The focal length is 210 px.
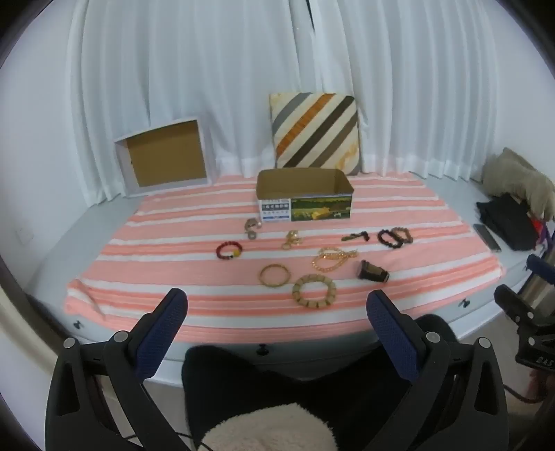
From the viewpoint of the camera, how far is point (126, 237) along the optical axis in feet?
1.99

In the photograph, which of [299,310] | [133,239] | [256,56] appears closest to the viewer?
[299,310]

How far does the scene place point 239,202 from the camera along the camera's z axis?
2.480 feet

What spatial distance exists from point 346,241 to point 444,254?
305 millimetres

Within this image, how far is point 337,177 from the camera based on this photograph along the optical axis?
74.3 centimetres

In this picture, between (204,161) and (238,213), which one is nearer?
(238,213)

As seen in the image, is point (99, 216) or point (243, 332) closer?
point (243, 332)

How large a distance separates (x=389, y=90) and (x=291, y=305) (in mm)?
924

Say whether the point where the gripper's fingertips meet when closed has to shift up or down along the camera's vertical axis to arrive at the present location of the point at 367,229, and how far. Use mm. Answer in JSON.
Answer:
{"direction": "up", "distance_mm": 35}

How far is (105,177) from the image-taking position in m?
0.84

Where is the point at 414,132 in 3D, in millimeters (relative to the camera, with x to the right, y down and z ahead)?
(712, -493, 846)

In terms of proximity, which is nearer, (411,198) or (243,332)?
(243,332)

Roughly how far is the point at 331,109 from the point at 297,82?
19.7 cm

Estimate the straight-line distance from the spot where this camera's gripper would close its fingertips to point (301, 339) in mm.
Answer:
268

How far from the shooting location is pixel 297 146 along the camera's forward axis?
847 millimetres

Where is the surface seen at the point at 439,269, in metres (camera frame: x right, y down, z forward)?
(0.420, 0.103, 0.424)

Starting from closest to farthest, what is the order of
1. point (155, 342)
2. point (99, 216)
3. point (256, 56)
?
point (155, 342) → point (256, 56) → point (99, 216)

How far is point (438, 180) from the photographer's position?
923mm

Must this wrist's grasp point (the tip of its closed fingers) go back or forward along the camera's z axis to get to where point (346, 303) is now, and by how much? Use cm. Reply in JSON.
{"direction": "forward", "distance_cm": 25.9}

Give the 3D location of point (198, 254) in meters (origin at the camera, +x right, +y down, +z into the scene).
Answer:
(-0.203, 0.066, 0.536)

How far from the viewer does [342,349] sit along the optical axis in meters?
0.37

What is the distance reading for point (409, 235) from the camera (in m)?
0.55

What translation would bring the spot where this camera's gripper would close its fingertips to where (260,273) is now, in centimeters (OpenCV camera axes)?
(-3.3, 6.3, 34.0)

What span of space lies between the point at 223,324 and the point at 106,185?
1.03 meters

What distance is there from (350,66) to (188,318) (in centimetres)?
108.4

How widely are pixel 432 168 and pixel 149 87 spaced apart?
1493 millimetres

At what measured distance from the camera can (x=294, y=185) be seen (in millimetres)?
773
